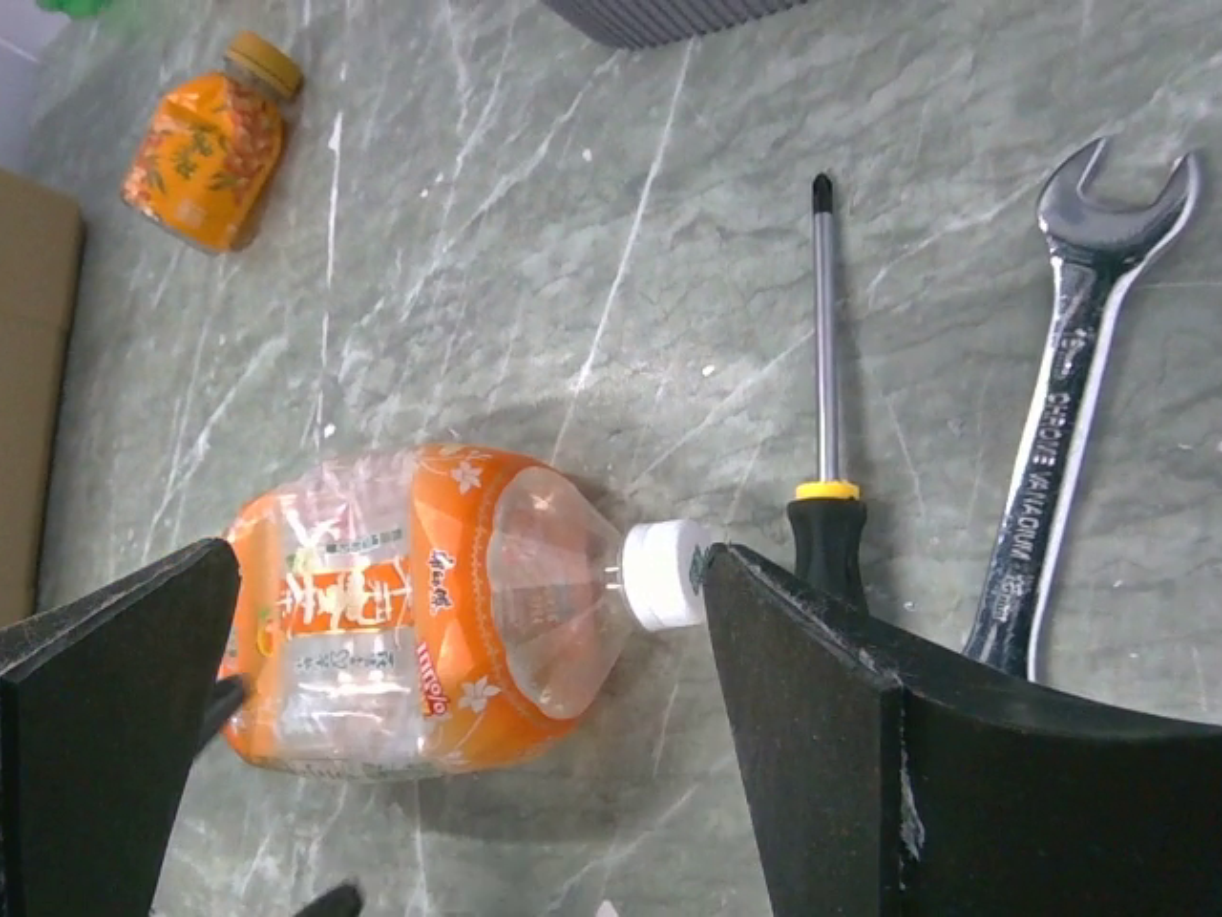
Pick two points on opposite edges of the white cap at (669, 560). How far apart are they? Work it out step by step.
Physical span ≈ 2.9 cm
Edge pixels: (669, 520), (669, 627)
Apparent span = 627 − 520 = 107 px
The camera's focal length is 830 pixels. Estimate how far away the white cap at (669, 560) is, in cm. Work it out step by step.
Depth = focal length × physical span / apparent span = 830 × 2.9 / 107 = 22.5 cm
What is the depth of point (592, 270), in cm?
31.4
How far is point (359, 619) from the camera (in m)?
0.266
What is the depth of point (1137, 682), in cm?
19.0
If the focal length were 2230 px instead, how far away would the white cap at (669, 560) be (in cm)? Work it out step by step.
Depth = focal length × physical span / apparent span = 2230 × 2.9 / 107 = 60.4 cm
